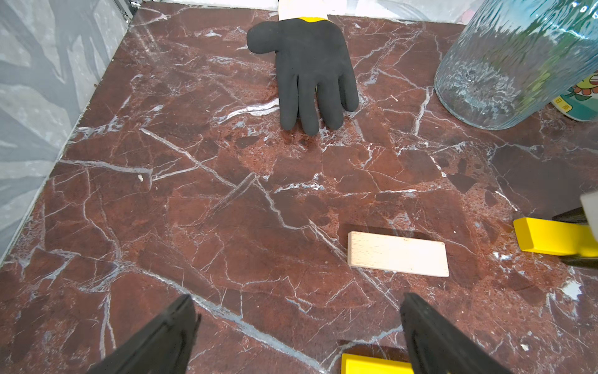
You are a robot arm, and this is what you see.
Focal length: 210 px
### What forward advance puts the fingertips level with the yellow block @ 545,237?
About 9.9 cm along the axis.

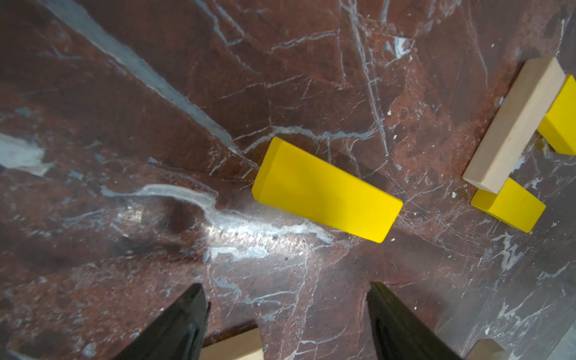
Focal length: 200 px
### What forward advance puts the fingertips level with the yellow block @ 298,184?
About 2.4 cm along the axis.

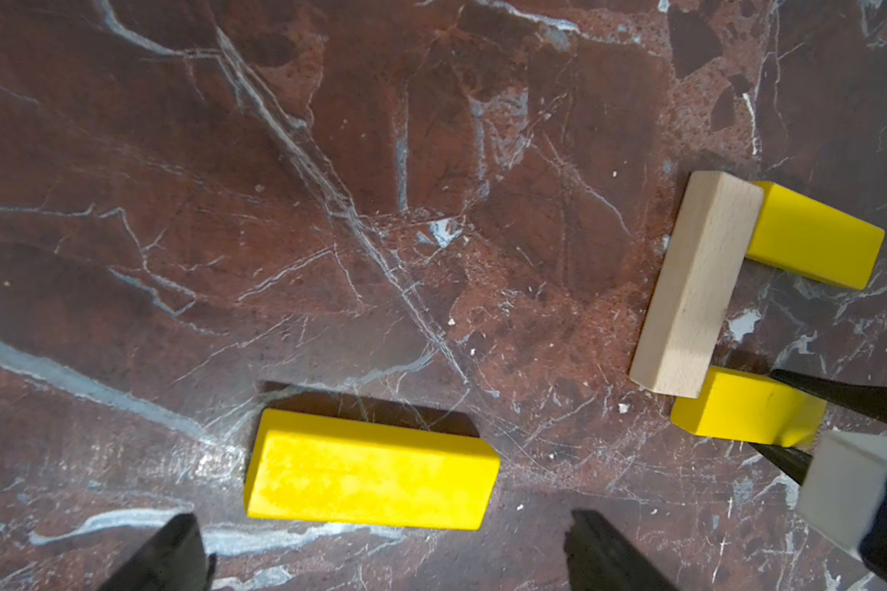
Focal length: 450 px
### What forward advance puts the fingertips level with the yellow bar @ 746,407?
About 10.3 cm along the axis.

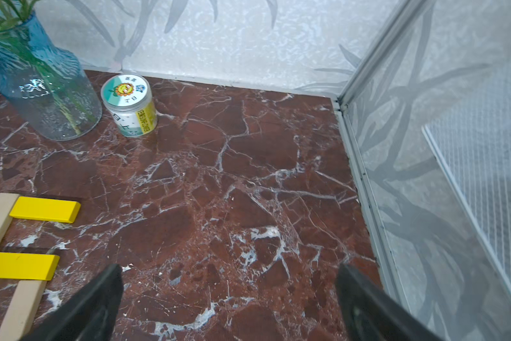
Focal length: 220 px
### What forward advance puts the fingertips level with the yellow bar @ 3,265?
About 13.9 cm along the axis.

